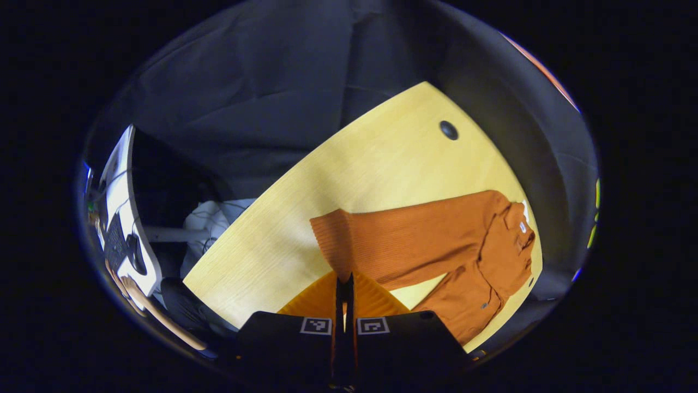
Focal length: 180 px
> Checking: how far is the spot at (232,115) from my camera right now?
[A] 71.4 cm
[B] 43.4 cm
[C] 117.6 cm
B
> In this picture, how far from the camera is the spot at (476,259)?
[A] 52.5 cm
[B] 26.6 cm
B
> Need to know the nearer one: the spot at (405,310) or the spot at (324,107).
[A] the spot at (405,310)
[B] the spot at (324,107)
A
> Checking: how far is the spot at (346,192) from my camera right now?
[A] 48.1 cm
[B] 12.9 cm
[C] 25.0 cm
[D] 6.7 cm
C
> camera to the spot at (365,265) distance pls
[A] 36.2 cm
[B] 22.9 cm
B
> How far into the scene is the spot at (400,198), counting from the camera?
[A] 26.2 cm
[B] 9.5 cm
[C] 18.7 cm
[D] 13.3 cm
A
